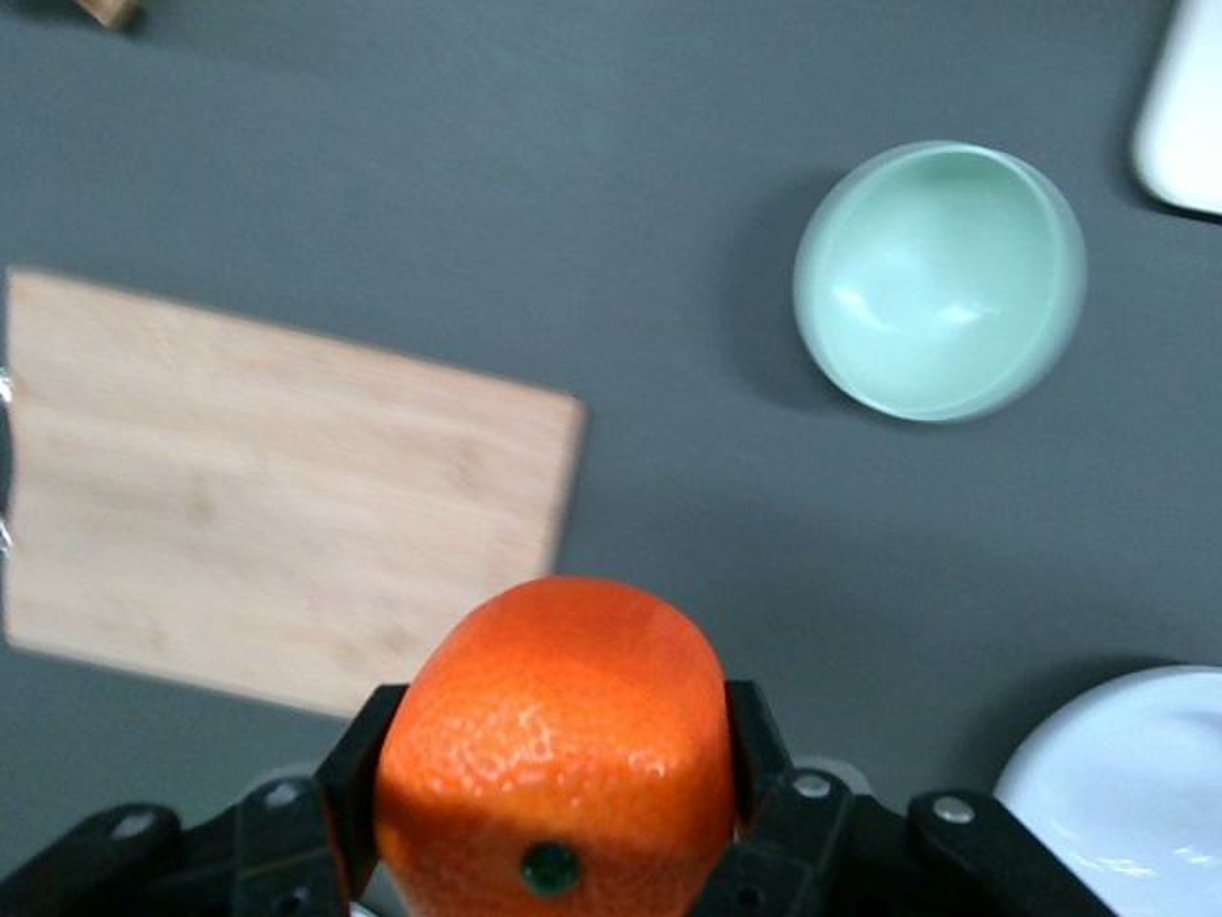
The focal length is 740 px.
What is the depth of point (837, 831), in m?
0.102
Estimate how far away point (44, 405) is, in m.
0.432
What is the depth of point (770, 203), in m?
0.410
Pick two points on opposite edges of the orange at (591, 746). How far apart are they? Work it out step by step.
Actual size: about 5.9 cm
Edge pixels: (384, 746), (730, 746)
Apparent size = 730 - 384 = 346 px
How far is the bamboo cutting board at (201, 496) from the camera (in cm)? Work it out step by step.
Actual size: about 32.7 cm
Edge pixels: (14, 456), (546, 570)
Apparent size = sqrt((546 - 14)^2 + (570 - 456)^2) = 544 px
Distance = focal length * actual size / apparent size = 740 * 32.7 / 544 = 44.5 cm
